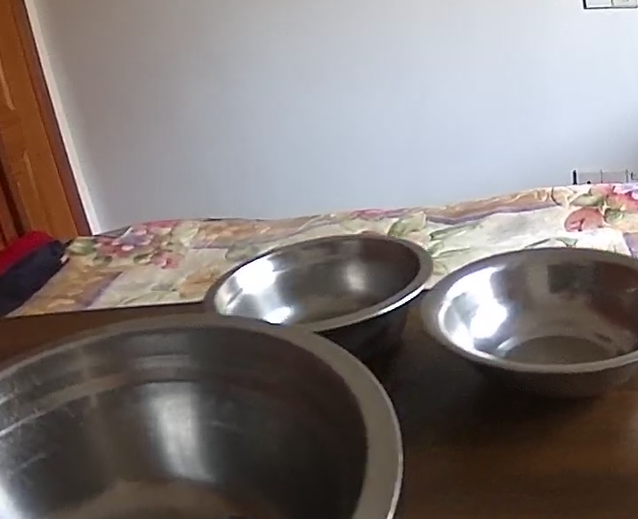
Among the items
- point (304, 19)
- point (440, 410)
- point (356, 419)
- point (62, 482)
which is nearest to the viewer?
point (356, 419)

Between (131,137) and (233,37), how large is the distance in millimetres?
558

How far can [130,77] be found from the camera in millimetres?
2292

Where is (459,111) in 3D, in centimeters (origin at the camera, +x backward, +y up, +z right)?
(-204.9, 48.1, 44.2)

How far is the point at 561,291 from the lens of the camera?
34.3cm

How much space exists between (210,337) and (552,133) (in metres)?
1.993

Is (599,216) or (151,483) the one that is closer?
(151,483)

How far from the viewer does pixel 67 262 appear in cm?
141.7

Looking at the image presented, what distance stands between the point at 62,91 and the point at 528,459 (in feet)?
8.180

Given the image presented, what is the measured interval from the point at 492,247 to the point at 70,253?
0.923 metres

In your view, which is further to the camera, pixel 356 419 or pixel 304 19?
pixel 304 19

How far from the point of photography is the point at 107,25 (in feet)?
7.337

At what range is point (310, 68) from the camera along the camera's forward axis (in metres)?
2.123

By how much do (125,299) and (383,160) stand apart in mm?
1174

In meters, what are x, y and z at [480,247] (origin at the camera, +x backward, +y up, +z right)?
(-1.194, 0.028, 0.294)

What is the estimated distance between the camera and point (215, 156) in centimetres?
232.8

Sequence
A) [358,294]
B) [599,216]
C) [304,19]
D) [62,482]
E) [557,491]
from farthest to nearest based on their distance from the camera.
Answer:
[304,19] → [599,216] → [358,294] → [557,491] → [62,482]

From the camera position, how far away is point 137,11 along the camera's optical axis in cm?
218.6

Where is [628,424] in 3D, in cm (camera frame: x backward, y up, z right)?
(-26.6, -6.9, 13.9)

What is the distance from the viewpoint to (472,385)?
1.052ft

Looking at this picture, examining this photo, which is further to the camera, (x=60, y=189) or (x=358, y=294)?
(x=60, y=189)

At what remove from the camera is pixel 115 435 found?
202 millimetres

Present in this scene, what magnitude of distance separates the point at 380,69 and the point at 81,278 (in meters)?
1.197
